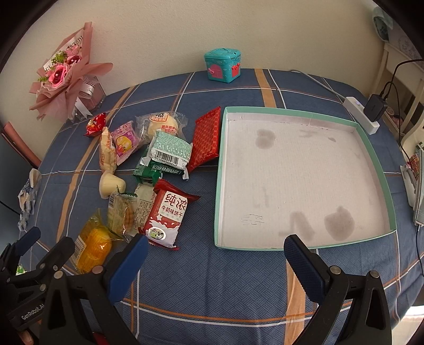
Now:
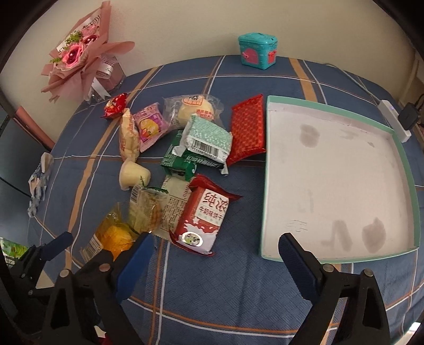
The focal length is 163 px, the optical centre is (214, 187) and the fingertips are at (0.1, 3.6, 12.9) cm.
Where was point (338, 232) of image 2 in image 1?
[297, 222]
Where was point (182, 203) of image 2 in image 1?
[150, 205]
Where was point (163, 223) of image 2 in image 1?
[136, 224]
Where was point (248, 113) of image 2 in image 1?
[207, 125]
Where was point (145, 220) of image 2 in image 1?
[119, 221]
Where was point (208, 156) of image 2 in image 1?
[169, 164]
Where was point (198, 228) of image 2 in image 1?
[161, 224]
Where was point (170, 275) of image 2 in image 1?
[143, 270]
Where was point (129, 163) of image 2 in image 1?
[107, 175]
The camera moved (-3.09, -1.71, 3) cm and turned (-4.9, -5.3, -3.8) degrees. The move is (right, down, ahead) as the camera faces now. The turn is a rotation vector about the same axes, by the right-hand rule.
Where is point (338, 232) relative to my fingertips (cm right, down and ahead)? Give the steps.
Match in image 1: (297, 222)
Lens distortion: too large to triangulate
Estimated depth ≈ 15.1 cm
Right of the camera ≈ 15.1 cm
Down from the camera ≈ 5.5 cm
Offset = (right, down, depth) - fingertips = (15.1, 5.5, 15.1) - (0.1, 3.6, 12.9) = (15.0, 1.9, 2.2) cm
Would closing now pinch that exact spot? no
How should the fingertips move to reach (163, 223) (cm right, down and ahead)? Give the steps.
Match in image 1: (136, 224)
Lens distortion: large, but it mostly cancels out here
With the camera's turn undone = (136, 224) rotated by (4.9, 5.3, 3.8) degrees = (153, 204)
Shift in y = 204 - 223 = -19 px
Pixels from centre = 204 - 187 = 17 px
Depth = (focal length · move down - pixels from centre · move ahead) / shift = (163 · (-1.71) - 17 · 3) / (-19) = (-278.73 - 51) / (-19) = -329.73 / (-19) = 17.4 cm
Right of the camera ≈ -5.7 cm
Down from the camera ≈ 4.1 cm
Offset = (right, down, depth) - fingertips = (-5.7, 4.1, 17.4) - (0.1, 3.6, 12.9) = (-5.8, 0.5, 4.5) cm
Would closing now pinch that exact spot? no
